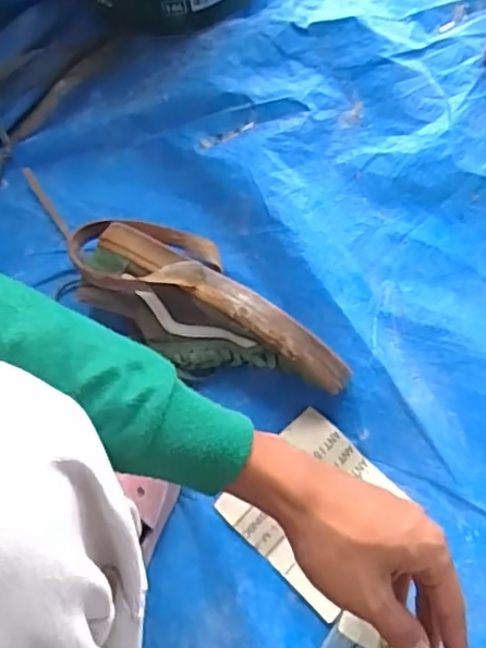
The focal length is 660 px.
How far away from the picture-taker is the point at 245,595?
2.079 feet

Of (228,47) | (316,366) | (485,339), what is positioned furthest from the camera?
(228,47)

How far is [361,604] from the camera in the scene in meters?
0.364

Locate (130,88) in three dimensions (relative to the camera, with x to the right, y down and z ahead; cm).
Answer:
(-13.3, -28.3, 77.6)

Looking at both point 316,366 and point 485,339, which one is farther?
point 485,339

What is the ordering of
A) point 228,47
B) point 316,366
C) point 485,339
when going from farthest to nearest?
point 228,47 > point 485,339 > point 316,366

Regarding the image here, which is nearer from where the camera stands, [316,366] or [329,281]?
[316,366]

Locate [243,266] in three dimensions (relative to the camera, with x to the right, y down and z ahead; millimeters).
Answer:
(2, -67, 735)

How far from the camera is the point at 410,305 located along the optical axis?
0.701m

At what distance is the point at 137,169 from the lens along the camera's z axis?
2.526 ft

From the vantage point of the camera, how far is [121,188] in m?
0.768

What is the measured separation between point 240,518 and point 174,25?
57.7 centimetres

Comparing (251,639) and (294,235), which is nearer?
(251,639)

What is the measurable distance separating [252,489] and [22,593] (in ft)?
0.647

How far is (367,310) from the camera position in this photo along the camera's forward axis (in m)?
0.697

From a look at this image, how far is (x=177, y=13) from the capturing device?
2.546 feet

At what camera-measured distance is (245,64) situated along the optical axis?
0.760 metres

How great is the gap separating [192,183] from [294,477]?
1.521ft

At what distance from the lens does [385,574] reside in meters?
0.368

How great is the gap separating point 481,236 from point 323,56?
11.28 inches

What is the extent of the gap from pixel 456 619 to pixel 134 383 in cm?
23.1

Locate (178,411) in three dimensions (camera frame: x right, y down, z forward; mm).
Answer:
(-32, 43, 343)

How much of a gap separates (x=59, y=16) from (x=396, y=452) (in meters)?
0.655
